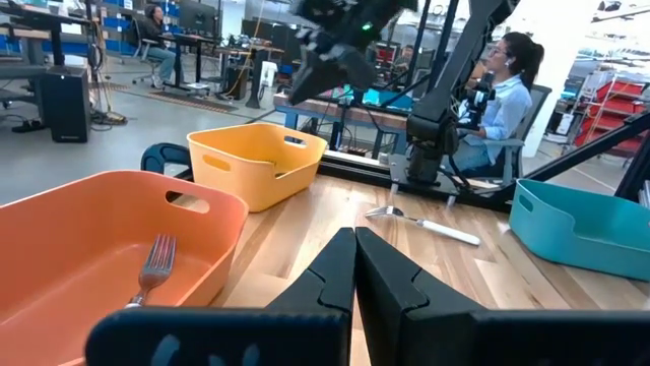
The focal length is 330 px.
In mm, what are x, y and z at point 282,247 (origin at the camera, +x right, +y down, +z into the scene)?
(-51, 72, 383)

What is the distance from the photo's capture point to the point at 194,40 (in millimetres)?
5013

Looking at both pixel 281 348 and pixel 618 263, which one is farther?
pixel 618 263

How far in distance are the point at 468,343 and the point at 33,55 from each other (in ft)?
14.027

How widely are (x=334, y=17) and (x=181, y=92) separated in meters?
5.597

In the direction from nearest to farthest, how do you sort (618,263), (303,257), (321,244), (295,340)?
1. (295,340)
2. (303,257)
3. (321,244)
4. (618,263)

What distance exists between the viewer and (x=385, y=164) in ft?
2.449

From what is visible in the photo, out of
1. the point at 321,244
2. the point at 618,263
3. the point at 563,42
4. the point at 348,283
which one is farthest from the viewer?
the point at 563,42

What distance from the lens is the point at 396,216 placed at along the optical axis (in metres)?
0.513

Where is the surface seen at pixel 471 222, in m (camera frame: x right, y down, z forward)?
(0.241, 0.061, 0.546)

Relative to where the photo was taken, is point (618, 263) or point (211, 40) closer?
point (618, 263)

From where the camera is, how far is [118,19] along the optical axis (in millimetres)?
4738

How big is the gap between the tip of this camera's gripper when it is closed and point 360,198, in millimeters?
450

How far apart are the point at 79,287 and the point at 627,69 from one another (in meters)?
6.165

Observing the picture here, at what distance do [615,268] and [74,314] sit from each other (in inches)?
24.31

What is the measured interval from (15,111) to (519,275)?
420.8 cm

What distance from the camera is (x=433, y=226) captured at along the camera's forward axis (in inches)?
19.32

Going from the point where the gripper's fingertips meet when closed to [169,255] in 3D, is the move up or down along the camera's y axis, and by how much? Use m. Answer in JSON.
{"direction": "down", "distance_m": 0.047}

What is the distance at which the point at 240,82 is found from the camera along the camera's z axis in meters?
5.289

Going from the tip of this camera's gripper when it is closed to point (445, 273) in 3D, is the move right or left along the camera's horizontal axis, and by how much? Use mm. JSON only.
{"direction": "right", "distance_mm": 130}

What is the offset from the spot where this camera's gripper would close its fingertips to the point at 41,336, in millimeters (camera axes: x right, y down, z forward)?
(-205, 83, 112)

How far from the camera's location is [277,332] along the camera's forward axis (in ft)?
0.112

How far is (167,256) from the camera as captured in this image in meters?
0.307

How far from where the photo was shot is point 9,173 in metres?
2.131

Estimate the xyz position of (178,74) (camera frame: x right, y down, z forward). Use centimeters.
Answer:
(-237.7, -177.0, 521.8)

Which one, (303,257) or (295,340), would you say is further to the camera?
(303,257)

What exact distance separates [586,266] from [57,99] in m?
3.510
